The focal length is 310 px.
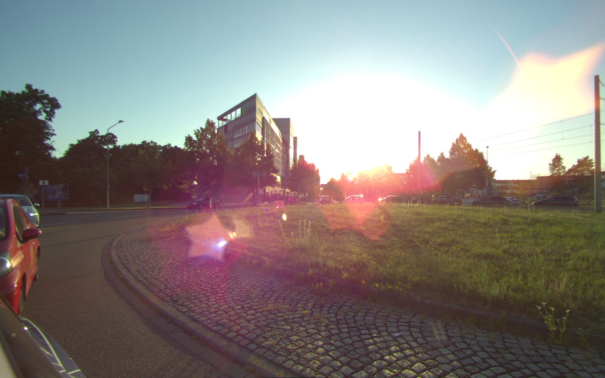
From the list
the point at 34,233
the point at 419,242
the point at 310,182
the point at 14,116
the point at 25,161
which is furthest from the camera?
the point at 310,182

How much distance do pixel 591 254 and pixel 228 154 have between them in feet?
159

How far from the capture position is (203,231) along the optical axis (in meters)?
10.1

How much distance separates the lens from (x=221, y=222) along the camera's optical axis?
13687 mm

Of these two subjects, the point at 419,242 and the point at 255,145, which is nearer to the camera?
the point at 419,242

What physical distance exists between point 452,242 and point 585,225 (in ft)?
20.8

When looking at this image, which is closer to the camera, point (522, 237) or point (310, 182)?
point (522, 237)

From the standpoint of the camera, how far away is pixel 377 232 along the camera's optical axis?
920cm

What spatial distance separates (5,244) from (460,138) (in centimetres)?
7728

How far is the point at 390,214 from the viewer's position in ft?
48.2

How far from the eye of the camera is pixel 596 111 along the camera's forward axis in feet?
64.1

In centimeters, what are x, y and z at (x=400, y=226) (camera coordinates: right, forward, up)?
(347, 1062, -125)

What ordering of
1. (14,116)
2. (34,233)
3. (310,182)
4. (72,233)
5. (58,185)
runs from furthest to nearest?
(310,182)
(58,185)
(14,116)
(72,233)
(34,233)

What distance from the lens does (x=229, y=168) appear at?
154 ft

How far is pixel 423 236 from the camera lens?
828 centimetres

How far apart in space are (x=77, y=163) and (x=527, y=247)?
6910cm

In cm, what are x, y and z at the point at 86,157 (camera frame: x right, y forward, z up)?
(-3957, 5884, 555)

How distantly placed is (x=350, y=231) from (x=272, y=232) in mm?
2483

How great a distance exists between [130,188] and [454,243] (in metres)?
83.8

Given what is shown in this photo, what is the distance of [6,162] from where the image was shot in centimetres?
3941

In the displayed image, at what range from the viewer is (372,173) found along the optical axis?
57.2 meters

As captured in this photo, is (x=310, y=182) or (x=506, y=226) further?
(x=310, y=182)

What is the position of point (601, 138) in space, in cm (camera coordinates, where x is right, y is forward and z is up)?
(1873, 1941, 295)
